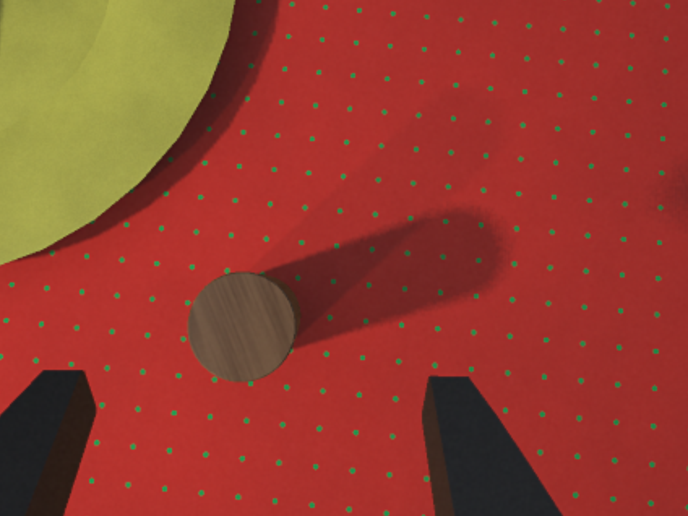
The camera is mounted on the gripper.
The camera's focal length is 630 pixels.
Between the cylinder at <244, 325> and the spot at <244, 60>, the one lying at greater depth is the spot at <244, 60>.
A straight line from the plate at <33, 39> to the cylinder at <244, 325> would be 15.8 cm long.
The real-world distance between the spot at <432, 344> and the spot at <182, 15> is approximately 16.3 cm.
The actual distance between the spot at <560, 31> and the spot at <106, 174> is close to 19.3 cm.
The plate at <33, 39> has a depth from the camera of 24.5 cm.
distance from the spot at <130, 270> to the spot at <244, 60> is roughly 9.7 cm
